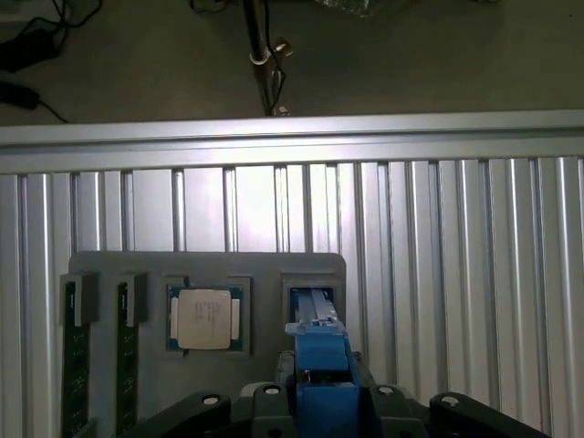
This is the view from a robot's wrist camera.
### Estimate the distance between the camera and pixel <78, 46>. Roughly is fine. Spell it out.
one hundred eleven centimetres

### Estimate the distance between the camera and pixel <452, 56>. Roughly is fine. Spell it out.
one hundred eleven centimetres

### Estimate the distance between the camera and the square silver CPU chip @ <203, 319>. Roughly is fine. Spell it out.
twenty-five centimetres

### Estimate the distance between the camera and pixel <308, 244>. Roughly is fine. Spell it out.
twenty-eight centimetres

### Estimate the distance between the camera and pixel <392, 60>. Roughly is fine. Spell it out.
one hundred ten centimetres

